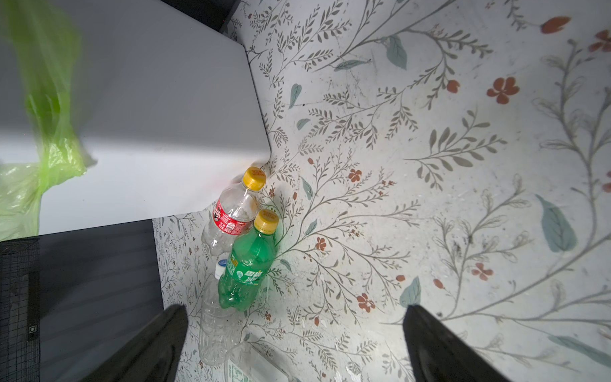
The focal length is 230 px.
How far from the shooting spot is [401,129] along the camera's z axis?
0.211 metres

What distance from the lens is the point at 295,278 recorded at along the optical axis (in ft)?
1.015

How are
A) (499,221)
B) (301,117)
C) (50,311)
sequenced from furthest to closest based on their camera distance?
(50,311) > (301,117) > (499,221)

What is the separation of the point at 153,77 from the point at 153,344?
0.245 metres

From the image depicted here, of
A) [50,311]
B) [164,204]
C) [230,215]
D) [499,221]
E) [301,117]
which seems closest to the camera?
[499,221]

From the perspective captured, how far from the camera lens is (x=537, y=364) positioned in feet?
0.526

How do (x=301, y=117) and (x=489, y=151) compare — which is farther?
(x=301, y=117)

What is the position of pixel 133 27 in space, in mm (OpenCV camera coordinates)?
(-181, -161, 227)

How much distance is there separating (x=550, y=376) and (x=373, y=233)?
14.0 centimetres

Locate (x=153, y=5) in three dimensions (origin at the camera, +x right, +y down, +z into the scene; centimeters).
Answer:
(-17.9, -20.4, 25.5)

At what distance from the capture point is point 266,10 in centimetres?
32.4

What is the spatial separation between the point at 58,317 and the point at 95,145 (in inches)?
28.97

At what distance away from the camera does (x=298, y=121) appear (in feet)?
0.964

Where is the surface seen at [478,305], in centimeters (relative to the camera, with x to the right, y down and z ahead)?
(13.2, 8.2, 17.9)

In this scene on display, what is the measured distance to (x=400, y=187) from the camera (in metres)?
0.214

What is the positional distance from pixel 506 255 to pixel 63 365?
0.957 metres

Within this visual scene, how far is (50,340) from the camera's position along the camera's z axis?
1.846 ft

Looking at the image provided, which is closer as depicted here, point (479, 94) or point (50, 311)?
point (479, 94)

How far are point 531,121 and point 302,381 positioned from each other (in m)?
0.359

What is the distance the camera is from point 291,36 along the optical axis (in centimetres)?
29.6

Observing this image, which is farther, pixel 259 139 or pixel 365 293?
pixel 259 139

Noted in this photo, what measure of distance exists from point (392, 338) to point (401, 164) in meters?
0.158

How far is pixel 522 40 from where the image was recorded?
0.516ft
